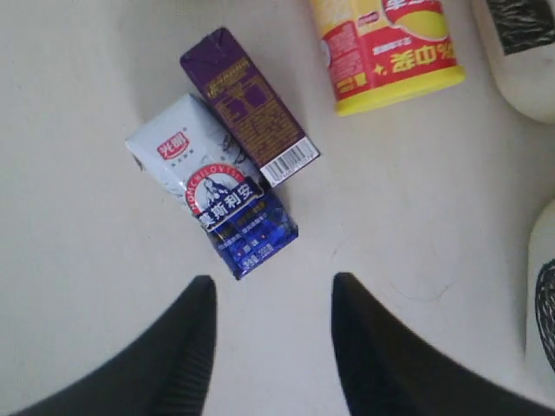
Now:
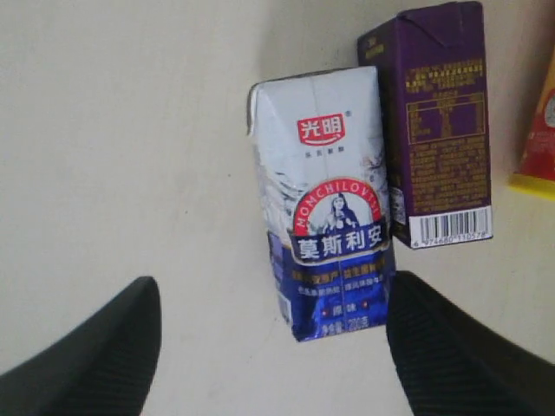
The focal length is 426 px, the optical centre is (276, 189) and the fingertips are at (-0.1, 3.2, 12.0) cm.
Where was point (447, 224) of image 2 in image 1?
[284, 162]
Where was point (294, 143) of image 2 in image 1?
[162, 162]
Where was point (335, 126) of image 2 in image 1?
[180, 140]
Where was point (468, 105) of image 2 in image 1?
[252, 86]
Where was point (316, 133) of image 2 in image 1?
[171, 149]
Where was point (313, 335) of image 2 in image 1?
[244, 271]
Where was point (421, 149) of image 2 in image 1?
[241, 126]
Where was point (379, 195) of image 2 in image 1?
[236, 165]
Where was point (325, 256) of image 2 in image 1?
[218, 219]
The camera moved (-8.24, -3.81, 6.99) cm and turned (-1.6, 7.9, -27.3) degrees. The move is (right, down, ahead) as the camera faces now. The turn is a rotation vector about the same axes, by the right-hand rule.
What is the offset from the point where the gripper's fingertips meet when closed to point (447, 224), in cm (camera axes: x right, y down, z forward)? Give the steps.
Same point in image 1: (284, 162)
Lens distortion: small
With the camera's turn undone = (284, 162) rotated by (1.6, -7.9, 27.3) degrees = (242, 143)
Disparity in x = 242 − 447 = -205 px
Pixels from centre = 242 − 276 = -34 px
Depth = (focal length × move right − pixels from centre × move ahead) ÷ disparity = (426 × (-8.24) − (-34) × 6.99) ÷ (-205) = (-3510.24 − (-237.66)) ÷ (-205) = -3272.58 ÷ (-205) = 16.0 cm
Right of the camera = (x − centre x) × depth ÷ focal length = (447 − 276) × 16.0 ÷ 426 = 6.4 cm
Down from the camera = (y − centre y) × depth ÷ focal length = (224 − 189) × 16.0 ÷ 426 = 1.3 cm
From the fingertips = (right, down, depth) − fingertips = (6.4, 1.3, 16.0) − (-0.1, 3.2, 12.0) = (6.5, -1.9, 4.0) cm
Would the fingertips close on that exact spot? no
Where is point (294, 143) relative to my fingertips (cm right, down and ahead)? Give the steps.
Same point in image 1: (162, 162)
Lens distortion: small
With the camera's turn undone = (162, 162) rotated by (1.6, -7.9, 27.3) degrees = (128, 83)
Disparity in x = 128 − 294 = -166 px
Pixels from centre = 128 − 276 = -148 px
Depth = (focal length × move right − pixels from centre × move ahead) ÷ disparity = (426 × (-8.24) − (-148) × 6.99) ÷ (-166) = (-3510.24 − (-1034.52)) ÷ (-166) = -2475.72 ÷ (-166) = 14.9 cm
Right of the camera = (x − centre x) × depth ÷ focal length = (294 − 276) × 14.9 ÷ 426 = 0.6 cm
Down from the camera = (y − centre y) × depth ÷ focal length = (143 − 189) × 14.9 ÷ 426 = -1.6 cm
From the fingertips = (right, down, depth) − fingertips = (0.6, -1.6, 14.9) − (-0.1, 3.2, 12.0) = (0.7, -4.8, 2.9) cm
Would the fingertips close on that exact spot? no
